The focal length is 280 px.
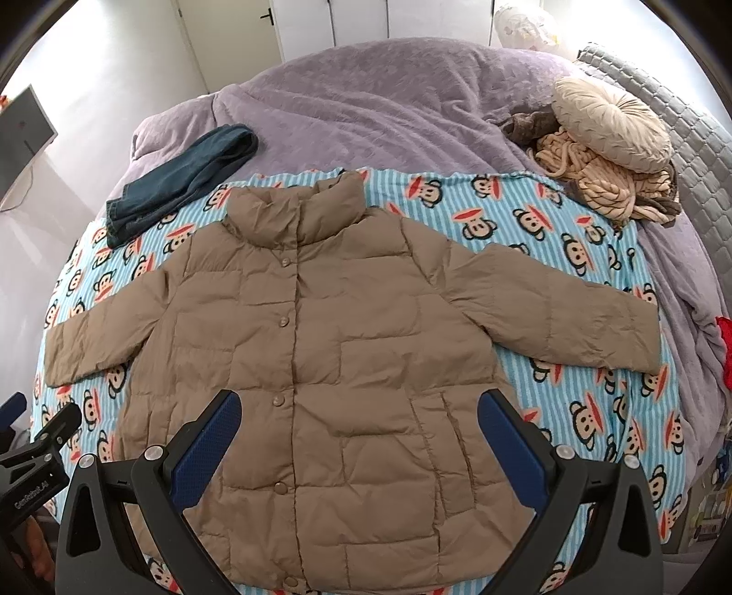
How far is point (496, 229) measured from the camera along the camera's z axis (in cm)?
44.6

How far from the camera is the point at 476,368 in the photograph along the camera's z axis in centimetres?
31.5

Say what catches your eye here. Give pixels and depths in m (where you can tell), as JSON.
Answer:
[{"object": "chunky knit throw", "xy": [594, 183]}, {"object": "blue striped monkey-print blanket", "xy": [573, 255], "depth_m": 0.399}, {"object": "tan quilted puffer jacket", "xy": [330, 348], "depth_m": 0.342}, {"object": "round beige cushion", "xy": [612, 123]}]

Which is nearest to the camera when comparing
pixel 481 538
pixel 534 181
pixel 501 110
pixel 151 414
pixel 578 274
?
pixel 481 538

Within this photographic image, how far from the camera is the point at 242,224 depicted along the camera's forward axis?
40.5cm

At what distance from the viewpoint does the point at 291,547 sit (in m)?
0.222

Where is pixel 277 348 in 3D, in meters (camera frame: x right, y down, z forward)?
(-0.101, 0.044, 0.344)

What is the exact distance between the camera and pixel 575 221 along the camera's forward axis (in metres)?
0.427

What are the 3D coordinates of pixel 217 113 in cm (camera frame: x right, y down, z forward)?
(-47.3, -67.3, 68.9)

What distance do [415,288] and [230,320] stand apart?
25.6 centimetres

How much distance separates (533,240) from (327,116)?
613mm

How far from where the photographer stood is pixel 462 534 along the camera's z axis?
0.224m

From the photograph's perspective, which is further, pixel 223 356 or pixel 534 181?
pixel 534 181

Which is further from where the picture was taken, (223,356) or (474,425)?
(223,356)

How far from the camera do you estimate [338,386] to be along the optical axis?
31.8 cm

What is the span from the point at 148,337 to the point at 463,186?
0.632m

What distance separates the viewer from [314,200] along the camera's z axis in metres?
0.417

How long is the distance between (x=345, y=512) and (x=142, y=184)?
0.841m
